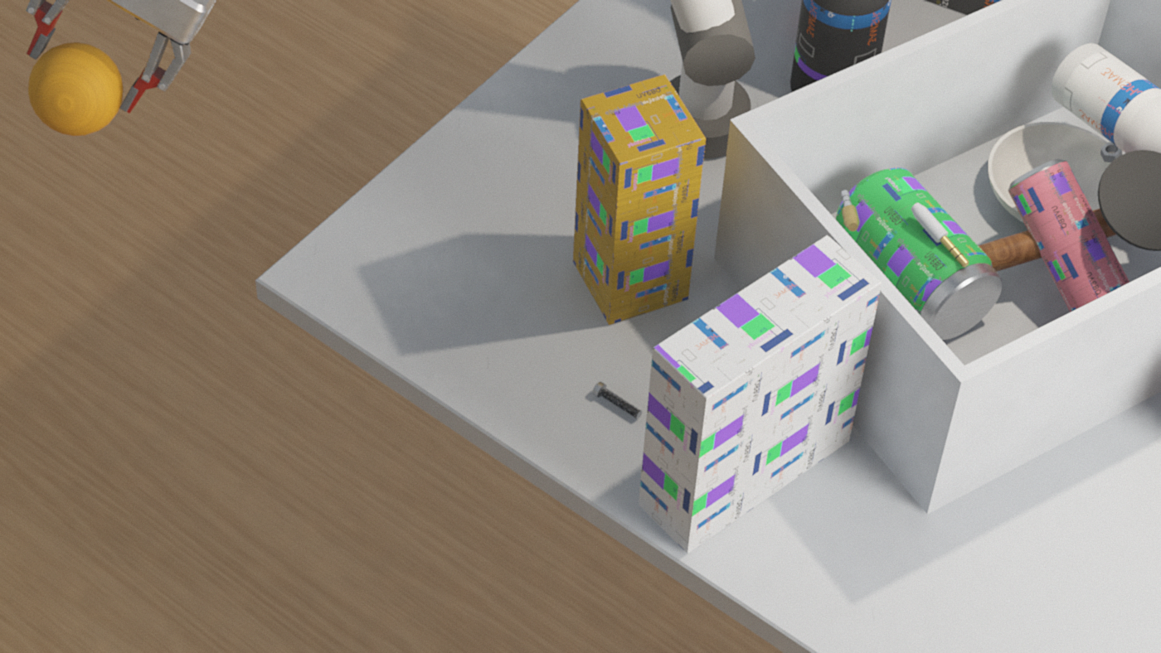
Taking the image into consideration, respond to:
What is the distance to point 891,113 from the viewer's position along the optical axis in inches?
78.58

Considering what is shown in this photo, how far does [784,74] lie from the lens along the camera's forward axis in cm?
216.4

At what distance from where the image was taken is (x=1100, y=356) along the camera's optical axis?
183.9cm

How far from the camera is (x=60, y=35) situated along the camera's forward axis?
3.396 meters

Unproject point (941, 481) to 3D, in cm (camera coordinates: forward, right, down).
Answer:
(184.2, 27.6, 11.8)

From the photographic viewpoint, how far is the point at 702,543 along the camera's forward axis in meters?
1.847

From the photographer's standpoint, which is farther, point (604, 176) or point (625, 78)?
point (625, 78)

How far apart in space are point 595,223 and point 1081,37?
0.477 metres

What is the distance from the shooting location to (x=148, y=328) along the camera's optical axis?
3.076 m

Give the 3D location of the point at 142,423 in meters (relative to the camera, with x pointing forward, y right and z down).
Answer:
(2.982, -0.543, 0.121)

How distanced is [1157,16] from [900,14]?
0.916ft

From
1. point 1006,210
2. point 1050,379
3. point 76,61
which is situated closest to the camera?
point 1050,379

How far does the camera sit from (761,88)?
2.152 metres

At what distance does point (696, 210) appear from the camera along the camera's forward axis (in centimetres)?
190.8

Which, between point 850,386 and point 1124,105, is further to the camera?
point 1124,105

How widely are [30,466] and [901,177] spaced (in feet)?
4.495

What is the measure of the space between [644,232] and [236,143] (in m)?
1.483
